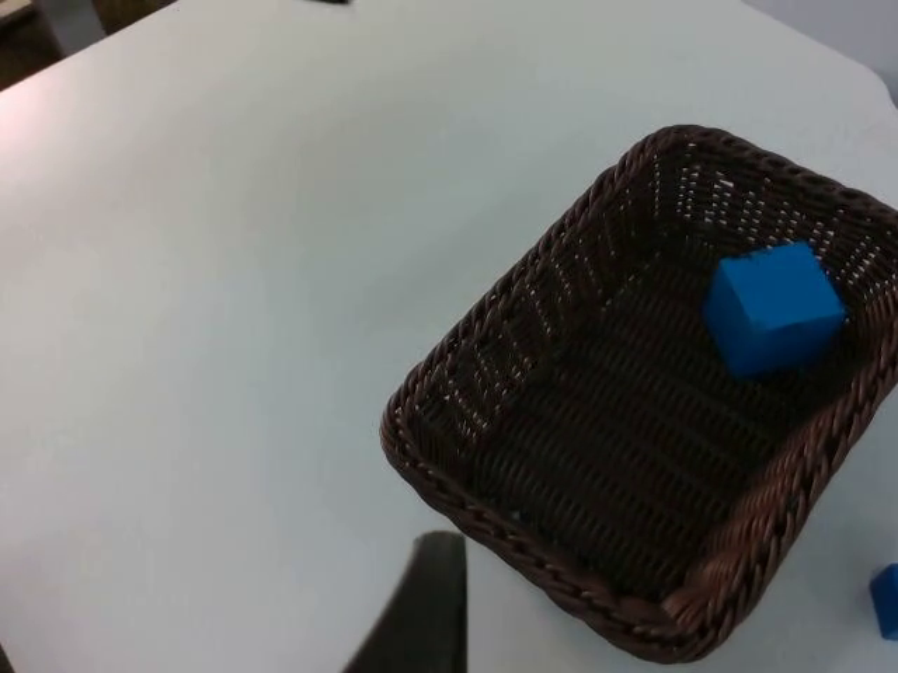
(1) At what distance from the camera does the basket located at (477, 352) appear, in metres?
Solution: 0.46 metres
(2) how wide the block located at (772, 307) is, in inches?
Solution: 3 inches
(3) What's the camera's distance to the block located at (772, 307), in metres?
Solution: 0.45 metres
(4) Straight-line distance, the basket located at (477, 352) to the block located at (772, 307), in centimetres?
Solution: 16 centimetres
